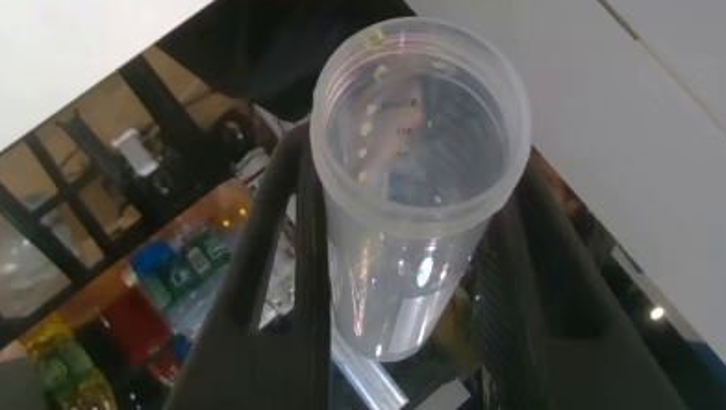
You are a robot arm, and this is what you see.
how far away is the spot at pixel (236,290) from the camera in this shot 3.4 inches
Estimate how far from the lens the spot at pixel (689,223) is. 19.9 inches
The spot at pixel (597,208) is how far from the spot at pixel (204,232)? 19.9 inches
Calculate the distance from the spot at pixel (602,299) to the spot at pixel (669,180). 18.1 inches
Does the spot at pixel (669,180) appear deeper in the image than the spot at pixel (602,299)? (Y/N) Y
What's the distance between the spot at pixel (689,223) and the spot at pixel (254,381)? 20.4 inches
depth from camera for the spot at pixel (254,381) 2.9 inches
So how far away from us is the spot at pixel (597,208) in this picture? 25.7 inches
